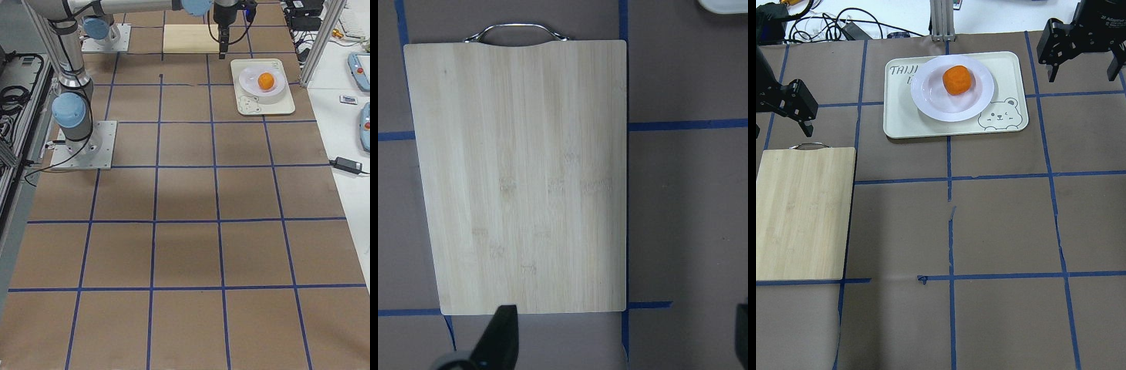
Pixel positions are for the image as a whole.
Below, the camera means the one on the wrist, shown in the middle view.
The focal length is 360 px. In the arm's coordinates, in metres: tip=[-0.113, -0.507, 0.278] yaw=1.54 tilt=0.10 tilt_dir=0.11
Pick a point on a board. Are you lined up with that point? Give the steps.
Board: at (521, 170)
Going straight down, the gripper lands at: (604, 186)
Offset right in the image ≈ -0.097 m
Offset up in the image ≈ 0.023 m
Image right, in the arm's axes = (cos(yaw), sin(yaw)) = (cos(1.54), sin(1.54)) = (0.031, 1.000)
Image up, in the arm's axes = (-sin(yaw), cos(yaw)) = (-1.000, 0.031)
Move = offset right × image right + offset up × image up = -0.097 × (0.031, 1.000) + 0.023 × (-1.000, 0.031) = (-0.026, -0.096) m
New position = tip + move = (-0.113, -0.507) + (-0.026, -0.096) = (-0.139, -0.603) m
Distance to move = √((-0.026)² + (-0.096)²) = 0.099 m
Lined up (within 0.02 m)? 0.099 ≥ 0.02, so no
